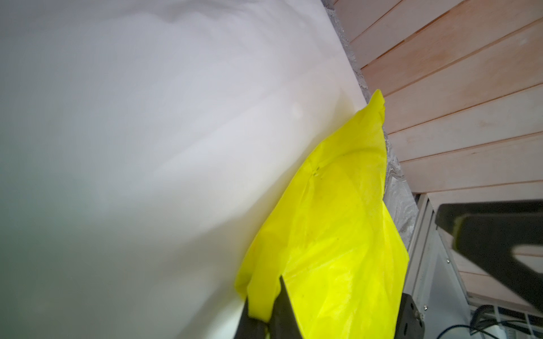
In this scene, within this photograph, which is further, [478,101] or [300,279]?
[478,101]

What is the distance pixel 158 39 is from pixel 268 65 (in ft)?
0.235

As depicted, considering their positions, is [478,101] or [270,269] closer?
[270,269]

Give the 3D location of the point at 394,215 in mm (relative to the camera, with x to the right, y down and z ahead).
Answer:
(206, 68, 309)

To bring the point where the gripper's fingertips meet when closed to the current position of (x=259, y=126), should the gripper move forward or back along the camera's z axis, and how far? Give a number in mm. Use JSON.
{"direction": "forward", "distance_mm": 31}

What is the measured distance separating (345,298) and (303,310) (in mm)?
35

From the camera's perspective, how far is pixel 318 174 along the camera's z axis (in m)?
0.132

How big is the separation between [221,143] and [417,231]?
1.310 feet

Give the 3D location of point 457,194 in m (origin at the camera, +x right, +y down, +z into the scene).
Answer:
(0.351, 0.040, 0.350)

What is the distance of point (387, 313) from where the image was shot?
167mm

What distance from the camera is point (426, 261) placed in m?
0.347

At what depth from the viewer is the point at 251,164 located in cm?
11.9

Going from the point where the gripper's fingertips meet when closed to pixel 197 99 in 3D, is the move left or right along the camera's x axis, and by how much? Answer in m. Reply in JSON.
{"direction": "left", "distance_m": 0.038}

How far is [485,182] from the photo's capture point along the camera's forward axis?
31.5cm

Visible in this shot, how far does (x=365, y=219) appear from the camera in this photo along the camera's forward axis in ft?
0.474

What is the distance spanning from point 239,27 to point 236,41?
13mm

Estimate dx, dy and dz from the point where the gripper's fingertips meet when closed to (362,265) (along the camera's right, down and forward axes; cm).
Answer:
(7.2, 1.6, 4.8)

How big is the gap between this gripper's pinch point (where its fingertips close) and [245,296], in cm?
4.6

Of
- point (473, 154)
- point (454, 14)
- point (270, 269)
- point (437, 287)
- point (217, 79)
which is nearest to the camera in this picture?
point (270, 269)

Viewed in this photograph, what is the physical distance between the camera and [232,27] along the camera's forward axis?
0.125 m

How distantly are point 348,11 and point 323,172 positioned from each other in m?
0.333

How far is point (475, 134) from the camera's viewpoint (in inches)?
11.67

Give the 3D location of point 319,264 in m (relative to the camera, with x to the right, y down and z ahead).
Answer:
(0.033, 0.057, 0.123)

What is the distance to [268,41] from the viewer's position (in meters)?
0.145

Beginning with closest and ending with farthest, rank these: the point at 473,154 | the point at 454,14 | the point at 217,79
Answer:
the point at 217,79
the point at 454,14
the point at 473,154

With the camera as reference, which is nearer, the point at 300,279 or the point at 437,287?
the point at 300,279

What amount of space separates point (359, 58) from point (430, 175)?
0.251 m
